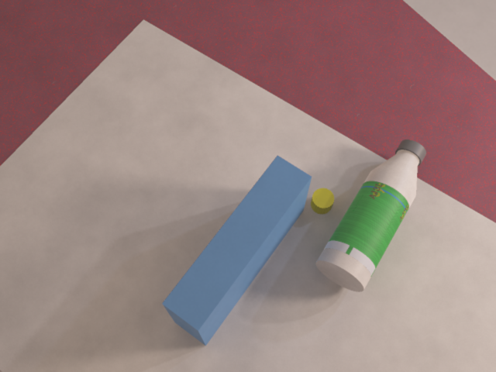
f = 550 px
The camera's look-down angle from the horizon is 66°.
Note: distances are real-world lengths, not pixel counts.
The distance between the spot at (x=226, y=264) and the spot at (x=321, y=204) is 15 centimetres.
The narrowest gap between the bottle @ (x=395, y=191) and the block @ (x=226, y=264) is 4 centimetres.
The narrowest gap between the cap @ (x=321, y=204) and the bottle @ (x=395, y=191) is 2 centimetres.
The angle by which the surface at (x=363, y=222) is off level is 14°.
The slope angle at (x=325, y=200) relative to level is 0°.
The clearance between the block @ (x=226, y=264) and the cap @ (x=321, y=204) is 1 centimetre.
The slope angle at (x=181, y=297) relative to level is 0°.
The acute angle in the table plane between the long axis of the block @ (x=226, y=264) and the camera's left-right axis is 54°.
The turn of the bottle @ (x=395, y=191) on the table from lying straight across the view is 58°.
